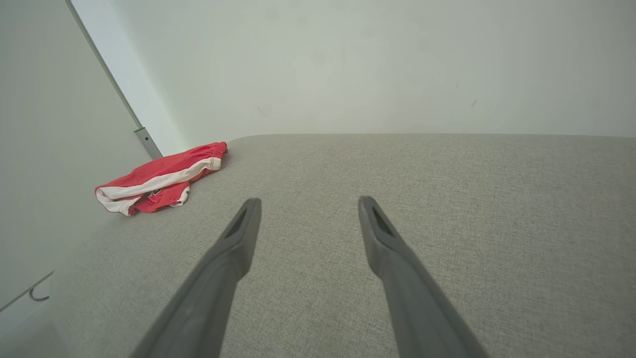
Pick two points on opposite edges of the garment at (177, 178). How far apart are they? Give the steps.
Real size ≈ 20.9 cm
Opposite edges: (100, 202), (220, 166)
Size in pixels = √((220 − 100)² + (202 − 166)²) = 125 px
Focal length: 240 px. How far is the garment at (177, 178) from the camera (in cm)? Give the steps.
Depth = focal length × real size / size in pixels = 240 × 20.9 / 125 = 40.1 cm
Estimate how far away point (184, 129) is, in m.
1.047
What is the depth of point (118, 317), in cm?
24.6
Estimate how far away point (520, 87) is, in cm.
41.5
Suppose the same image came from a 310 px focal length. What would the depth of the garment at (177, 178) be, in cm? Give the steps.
Depth = focal length × real size / size in pixels = 310 × 20.9 / 125 = 51.8 cm
